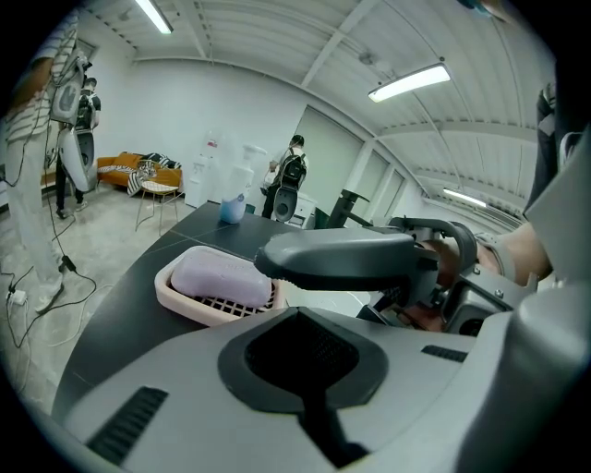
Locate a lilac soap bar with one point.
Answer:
(217, 278)

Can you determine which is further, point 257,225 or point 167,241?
point 257,225

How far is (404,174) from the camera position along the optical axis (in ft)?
10.511

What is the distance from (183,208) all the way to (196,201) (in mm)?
252

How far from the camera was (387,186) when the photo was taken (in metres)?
3.392

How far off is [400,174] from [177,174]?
17.758ft

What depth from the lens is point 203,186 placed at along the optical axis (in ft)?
6.837

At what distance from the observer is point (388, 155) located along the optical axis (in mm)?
2889

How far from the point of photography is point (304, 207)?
2.477 meters

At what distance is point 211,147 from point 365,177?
11.158ft

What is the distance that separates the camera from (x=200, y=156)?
1.831 meters

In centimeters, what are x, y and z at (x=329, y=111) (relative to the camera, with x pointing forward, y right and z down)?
(221.1, 68.5, -256.5)

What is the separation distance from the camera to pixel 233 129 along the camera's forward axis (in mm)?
2035

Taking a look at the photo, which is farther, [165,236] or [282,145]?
[282,145]

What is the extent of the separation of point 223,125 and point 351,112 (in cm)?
247.5

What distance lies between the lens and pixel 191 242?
0.626ft

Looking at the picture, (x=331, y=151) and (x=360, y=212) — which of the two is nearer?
(x=331, y=151)

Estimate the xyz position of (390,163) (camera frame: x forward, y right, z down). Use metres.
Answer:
(3.066, 2.547, -1.979)
